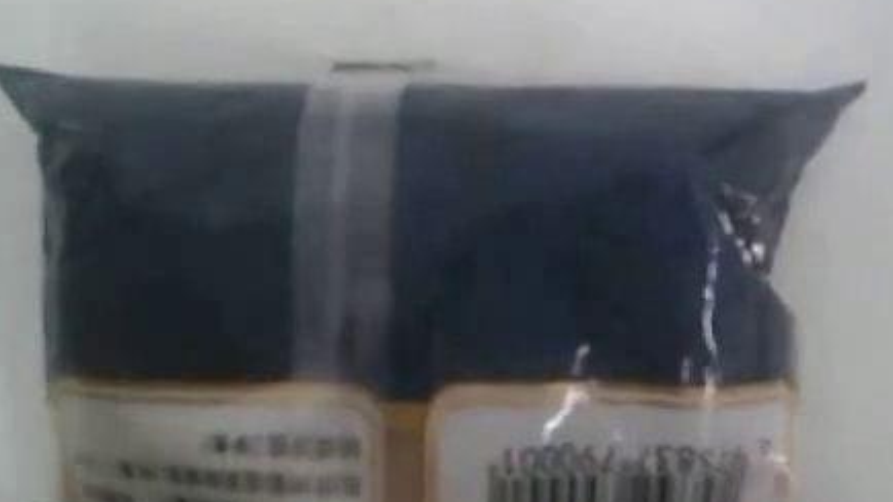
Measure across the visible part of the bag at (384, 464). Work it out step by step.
Physical span ≈ 7.9 cm
Endpoints: (66, 463), (788, 467)
Span in the image = √((788 − 66)² + (467 − 463)²) = 722 px
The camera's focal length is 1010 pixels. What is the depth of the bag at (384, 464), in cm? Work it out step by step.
Depth = focal length × physical span / span in the image = 1010 × 7.9 / 722 = 11.1 cm
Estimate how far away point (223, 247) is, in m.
0.106
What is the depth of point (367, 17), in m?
0.128
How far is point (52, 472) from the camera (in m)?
0.132
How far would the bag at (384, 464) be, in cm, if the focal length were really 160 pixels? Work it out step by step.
Depth = focal length × physical span / span in the image = 160 × 7.9 / 722 = 1.8 cm
